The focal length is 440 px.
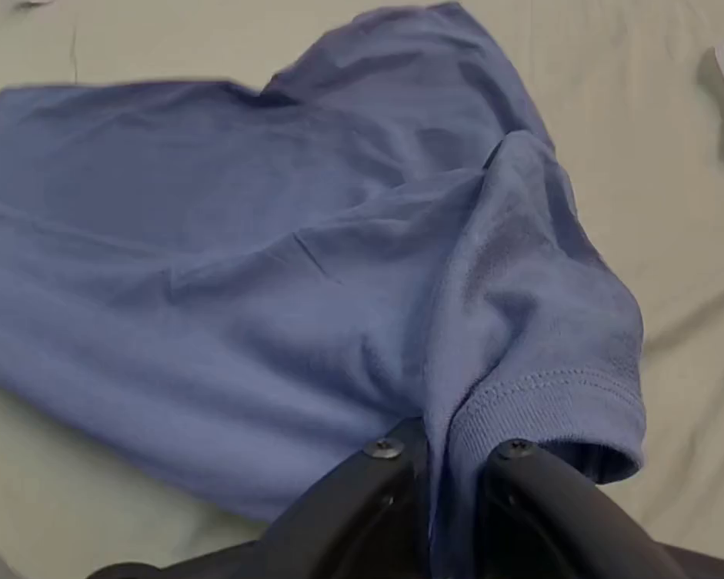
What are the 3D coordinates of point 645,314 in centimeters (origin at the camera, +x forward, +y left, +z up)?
(21.9, -16.4, -1.9)

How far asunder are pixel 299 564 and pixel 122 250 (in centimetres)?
24.7

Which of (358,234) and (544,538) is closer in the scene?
(544,538)

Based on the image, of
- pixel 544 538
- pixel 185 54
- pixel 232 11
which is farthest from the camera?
pixel 232 11

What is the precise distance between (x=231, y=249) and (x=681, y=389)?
264mm

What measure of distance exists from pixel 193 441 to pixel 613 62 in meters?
0.438

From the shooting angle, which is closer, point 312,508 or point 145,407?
point 312,508

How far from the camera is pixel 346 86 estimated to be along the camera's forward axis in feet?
1.016

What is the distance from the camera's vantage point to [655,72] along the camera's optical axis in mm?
312

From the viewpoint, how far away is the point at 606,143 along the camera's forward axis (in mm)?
279

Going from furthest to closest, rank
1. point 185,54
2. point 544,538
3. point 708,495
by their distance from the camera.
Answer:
1. point 185,54
2. point 708,495
3. point 544,538

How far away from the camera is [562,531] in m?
0.062

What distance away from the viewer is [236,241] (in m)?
0.247

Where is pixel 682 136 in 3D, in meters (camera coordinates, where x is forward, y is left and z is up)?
(0.274, -0.259, 0.123)

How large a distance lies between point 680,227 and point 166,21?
0.572 m

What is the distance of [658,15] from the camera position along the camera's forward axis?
36.0cm

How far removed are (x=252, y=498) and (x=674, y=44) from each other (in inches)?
21.24

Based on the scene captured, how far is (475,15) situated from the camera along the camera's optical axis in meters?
0.370

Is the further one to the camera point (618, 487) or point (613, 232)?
point (613, 232)

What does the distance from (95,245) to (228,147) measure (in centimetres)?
11.5

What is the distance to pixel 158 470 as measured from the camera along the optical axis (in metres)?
0.184

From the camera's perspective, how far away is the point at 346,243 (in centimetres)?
21.2

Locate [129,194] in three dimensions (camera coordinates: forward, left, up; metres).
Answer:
(0.283, 0.168, 0.061)
